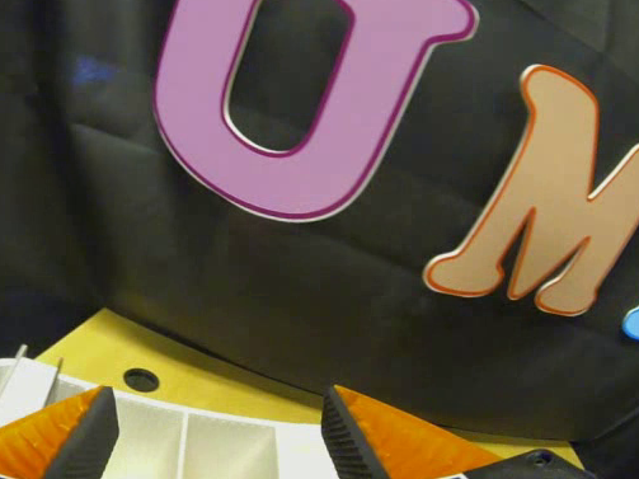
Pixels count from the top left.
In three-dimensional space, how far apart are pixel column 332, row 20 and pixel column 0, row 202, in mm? 463 mm
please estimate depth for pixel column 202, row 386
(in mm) 535 mm
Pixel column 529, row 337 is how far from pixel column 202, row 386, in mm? 457 mm
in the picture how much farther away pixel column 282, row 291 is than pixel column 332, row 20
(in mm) 118 mm
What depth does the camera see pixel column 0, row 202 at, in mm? 399 mm
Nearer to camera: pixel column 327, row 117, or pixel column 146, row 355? pixel column 327, row 117
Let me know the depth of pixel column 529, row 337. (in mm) 480 mm
